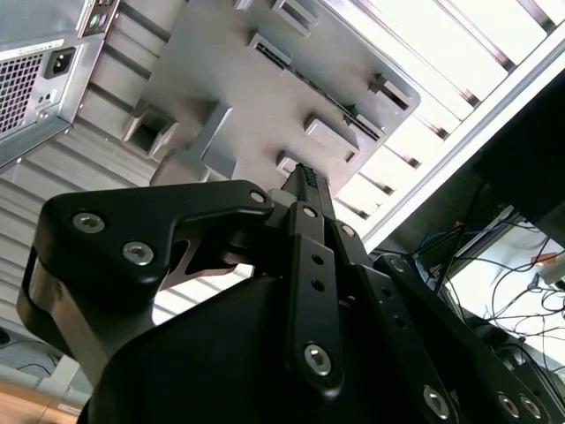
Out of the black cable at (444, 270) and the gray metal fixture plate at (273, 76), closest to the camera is the gray metal fixture plate.
